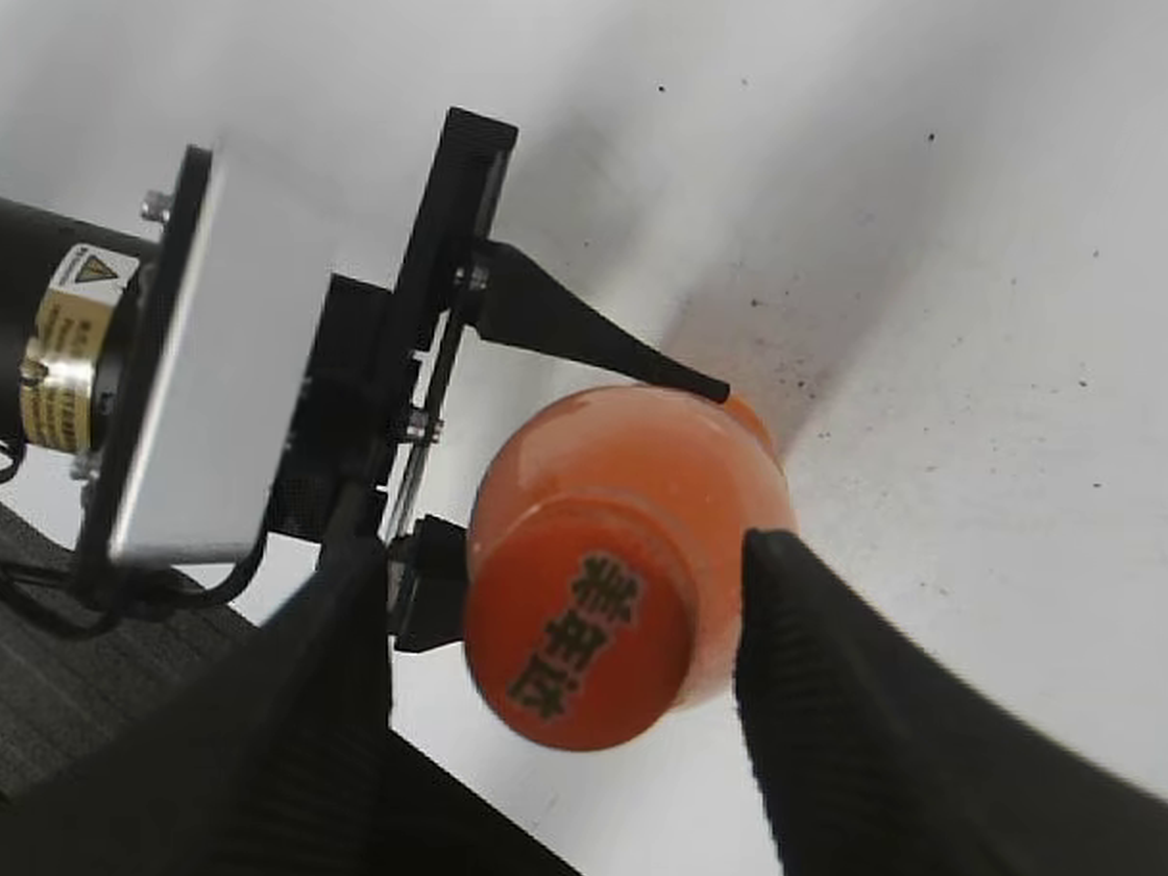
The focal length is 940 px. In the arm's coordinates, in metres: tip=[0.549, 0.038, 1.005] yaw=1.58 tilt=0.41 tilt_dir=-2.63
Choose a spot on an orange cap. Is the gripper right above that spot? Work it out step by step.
Orange cap: pixel (581, 600)
Where the gripper would land: (566, 610)
Offset right in the image ≈ 0.003 m
Offset up in the image ≈ 0.003 m
Image right, in the arm's axes = (cos(yaw), sin(yaw)) = (cos(1.58), sin(1.58)) = (-0.009, 1.000)
Image up, in the arm's axes = (-sin(yaw), cos(yaw)) = (-1.000, -0.009)
Move = offset right × image right + offset up × image up = 0.003 × (-0.009, 1.000) + 0.003 × (-1.000, -0.009) = (-0.003, 0.003) m
Goal = tip + move = (0.549, 0.038) + (-0.003, 0.003) = (0.546, 0.041) m
Length of the move = √((-0.003)² + 0.003²) = 0.004 m
Lined up (within 0.02 m)? 0.004 < 0.02, so yes
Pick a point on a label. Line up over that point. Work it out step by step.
Label: pixel (91, 279)
Where the gripper would land: (566, 610)
Offset right in the image ≈ -0.125 m
Offset up in the image ≈ 0.049 m
Image right, in the arm's axes = (cos(yaw), sin(yaw)) = (cos(1.58), sin(1.58)) = (-0.009, 1.000)
Image up, in the arm's axes = (-sin(yaw), cos(yaw)) = (-1.000, -0.009)
Move = offset right × image right + offset up × image up = -0.125 × (-0.009, 1.000) + 0.049 × (-1.000, -0.009) = (-0.048, -0.125) m
Goal = tip + move = (0.549, 0.038) + (-0.048, -0.125) = (0.501, -0.087) m
Length of the move = √((-0.048)² + (-0.125)²) = 0.134 m
Lined up before moving (within 0.02 m)? 0.134 ≥ 0.02, so no
